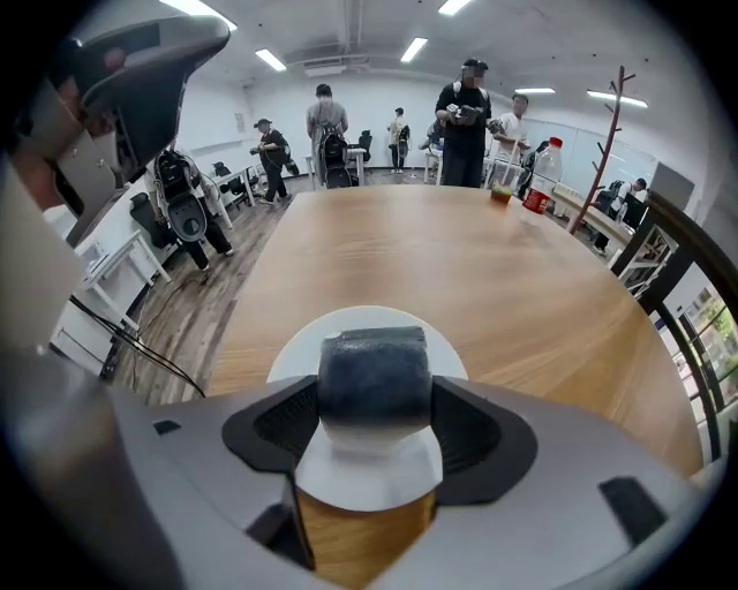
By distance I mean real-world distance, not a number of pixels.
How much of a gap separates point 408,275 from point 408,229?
0.132 m

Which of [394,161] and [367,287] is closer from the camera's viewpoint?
[367,287]

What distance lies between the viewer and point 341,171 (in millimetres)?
1911

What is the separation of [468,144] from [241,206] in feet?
14.397

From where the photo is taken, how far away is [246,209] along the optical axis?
9.831 feet

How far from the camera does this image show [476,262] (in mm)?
252

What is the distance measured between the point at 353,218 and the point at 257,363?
31.9cm

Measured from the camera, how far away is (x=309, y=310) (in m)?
0.193

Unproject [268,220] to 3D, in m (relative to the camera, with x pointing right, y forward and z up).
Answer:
(-1.672, 2.399, 1.144)

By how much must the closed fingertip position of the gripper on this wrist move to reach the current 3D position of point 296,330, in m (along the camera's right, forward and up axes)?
(-0.075, 0.068, 0.013)

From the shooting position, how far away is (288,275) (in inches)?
9.21

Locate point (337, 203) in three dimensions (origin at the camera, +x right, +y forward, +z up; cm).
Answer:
(-9.7, 42.6, 23.7)

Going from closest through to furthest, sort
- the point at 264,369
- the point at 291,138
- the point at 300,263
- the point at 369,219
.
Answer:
the point at 264,369, the point at 300,263, the point at 369,219, the point at 291,138

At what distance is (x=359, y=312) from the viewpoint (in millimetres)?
169

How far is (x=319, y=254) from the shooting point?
268mm

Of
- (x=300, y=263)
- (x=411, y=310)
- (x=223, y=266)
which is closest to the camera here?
(x=411, y=310)

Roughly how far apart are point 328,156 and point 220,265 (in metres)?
1.833

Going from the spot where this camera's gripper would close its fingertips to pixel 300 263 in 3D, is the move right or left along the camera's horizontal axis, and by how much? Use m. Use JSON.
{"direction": "left", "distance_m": 0.105}

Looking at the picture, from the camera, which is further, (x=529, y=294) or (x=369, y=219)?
(x=369, y=219)

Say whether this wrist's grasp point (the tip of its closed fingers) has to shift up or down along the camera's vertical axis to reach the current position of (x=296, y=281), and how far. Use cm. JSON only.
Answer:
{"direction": "up", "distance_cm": 6.8}

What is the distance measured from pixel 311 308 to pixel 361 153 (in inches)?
111.31

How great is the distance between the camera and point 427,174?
11.757 feet

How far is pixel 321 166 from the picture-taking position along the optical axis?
5.931 ft

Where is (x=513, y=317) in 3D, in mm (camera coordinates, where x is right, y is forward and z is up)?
(172, 180, -30)

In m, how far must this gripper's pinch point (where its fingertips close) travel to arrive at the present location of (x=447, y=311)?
0.128

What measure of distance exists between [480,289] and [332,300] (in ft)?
0.628

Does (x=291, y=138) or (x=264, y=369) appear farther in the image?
(x=291, y=138)
